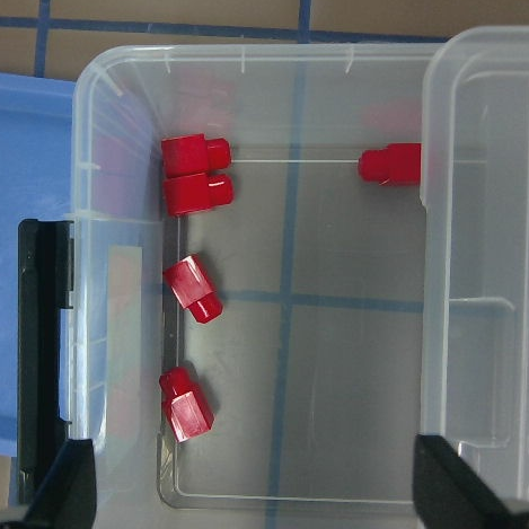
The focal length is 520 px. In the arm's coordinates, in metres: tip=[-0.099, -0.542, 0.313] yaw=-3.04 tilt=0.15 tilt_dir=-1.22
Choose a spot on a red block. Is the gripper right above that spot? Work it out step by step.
Red block: pixel (186, 407)
Where the gripper would land: (240, 334)
Error right in the image ≈ -0.047 m
Error up in the image ≈ -0.058 m
Image right, in the arm's axes = (cos(yaw), sin(yaw)) = (cos(-3.04), sin(-3.04)) = (-0.995, -0.101)
Image up, in the arm's axes = (-sin(yaw), cos(yaw)) = (0.101, -0.995)
Move = error right * image right + error up * image up = -0.047 * (-0.995, -0.101) + (-0.058) * (0.101, -0.995) = (0.041, 0.062) m
New position = tip + move = (-0.099, -0.542) + (0.041, 0.062) = (-0.058, -0.480) m
Distance to move = sqrt(0.041^2 + 0.062^2) = 0.074 m
Lined up (within 0.02 m)? 0.074 >= 0.02, so no
